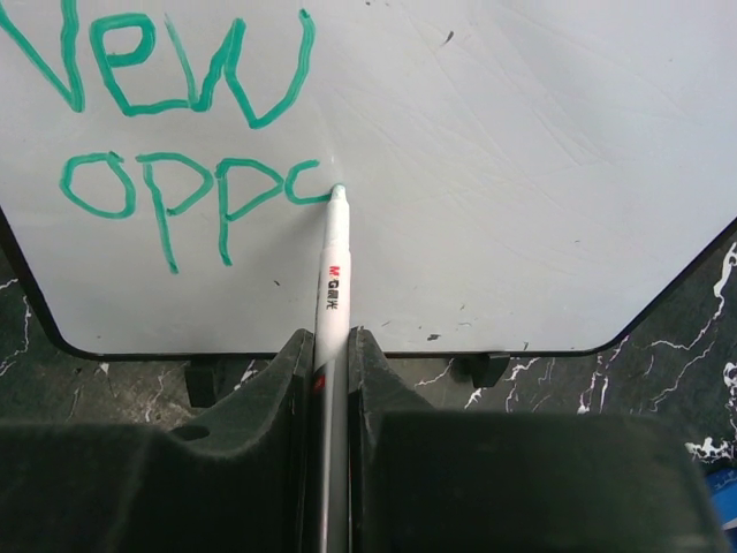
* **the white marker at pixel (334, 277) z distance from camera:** 14.7 cm
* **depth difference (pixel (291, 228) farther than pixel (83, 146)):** 3.9 cm
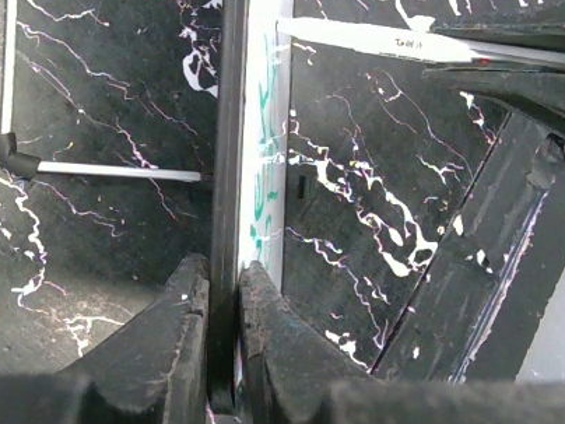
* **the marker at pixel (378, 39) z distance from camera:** 21.6 cm
